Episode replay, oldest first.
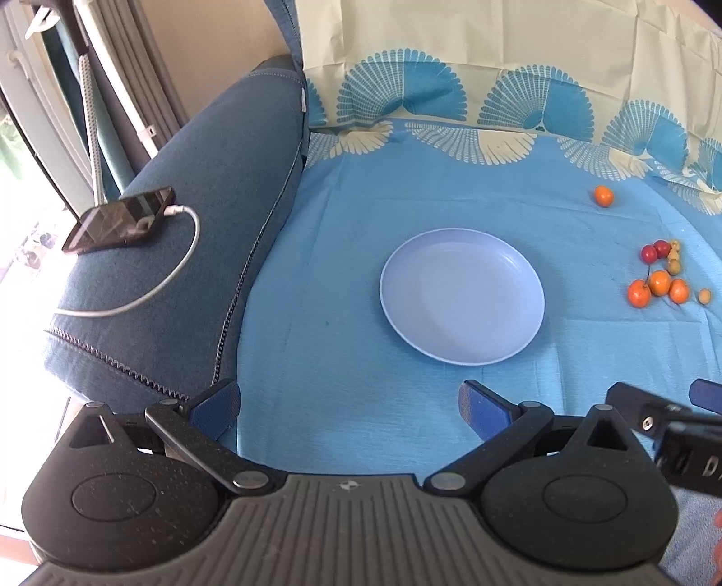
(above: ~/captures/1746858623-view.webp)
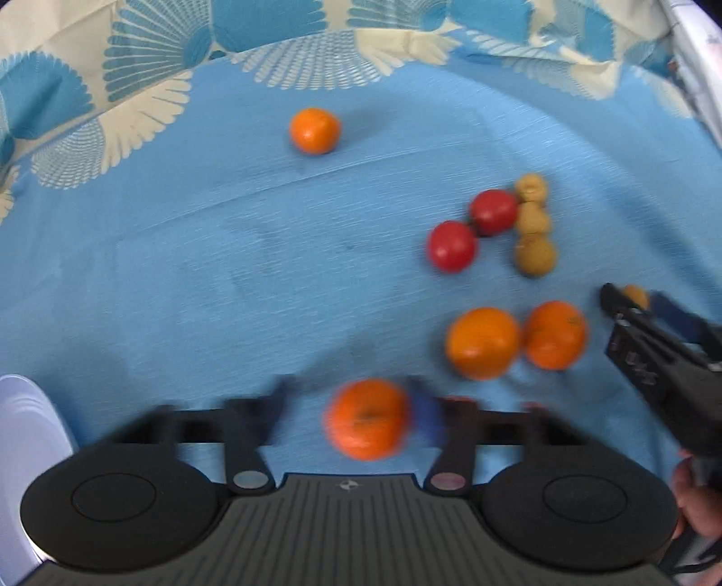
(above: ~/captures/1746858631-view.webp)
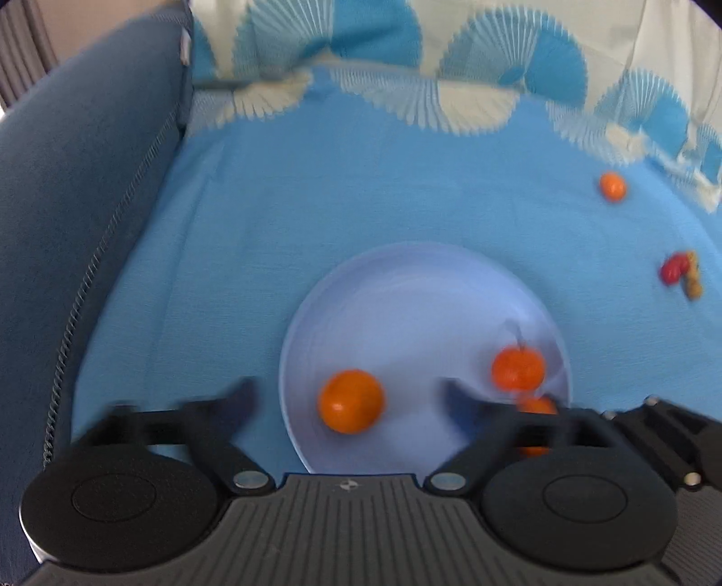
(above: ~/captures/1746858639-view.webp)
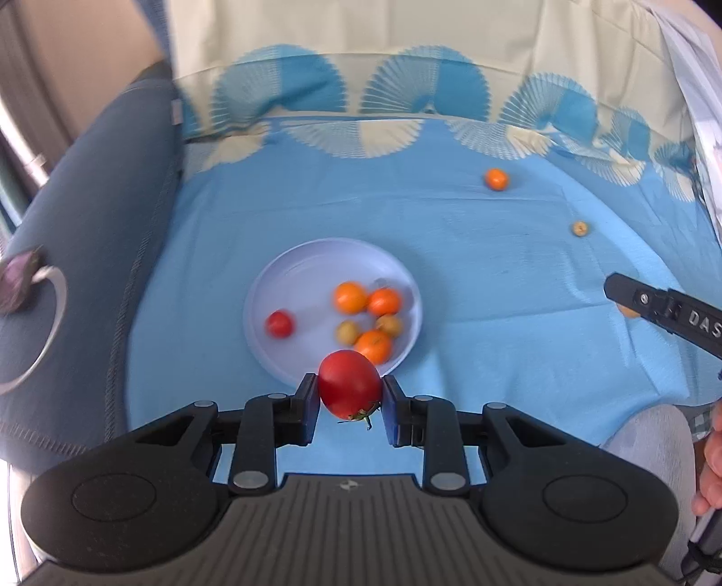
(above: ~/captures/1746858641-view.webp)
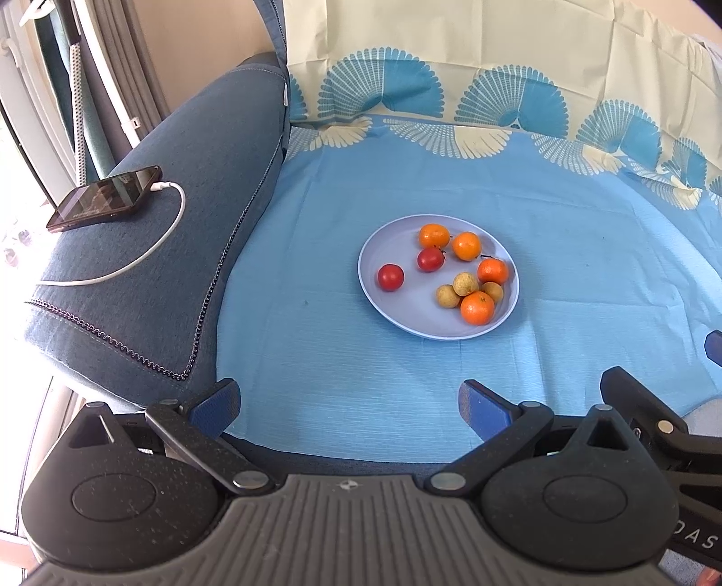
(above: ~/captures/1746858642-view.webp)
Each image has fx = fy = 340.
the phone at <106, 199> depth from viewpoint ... 10.9 inches
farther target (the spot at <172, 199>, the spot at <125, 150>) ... The spot at <125, 150>
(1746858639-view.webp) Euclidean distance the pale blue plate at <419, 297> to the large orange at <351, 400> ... 3.8 inches
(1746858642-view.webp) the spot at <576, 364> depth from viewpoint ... 12.6 inches
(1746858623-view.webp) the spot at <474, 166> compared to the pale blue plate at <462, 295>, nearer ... The pale blue plate at <462, 295>
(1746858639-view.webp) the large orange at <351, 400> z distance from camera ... 7.1 inches
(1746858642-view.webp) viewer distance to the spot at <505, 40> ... 18.2 inches
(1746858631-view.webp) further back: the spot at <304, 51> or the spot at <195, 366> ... The spot at <304, 51>
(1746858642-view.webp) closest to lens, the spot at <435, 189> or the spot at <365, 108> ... The spot at <435, 189>
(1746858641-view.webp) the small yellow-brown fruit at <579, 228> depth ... 17.8 inches
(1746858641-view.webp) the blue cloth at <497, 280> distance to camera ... 16.4 inches
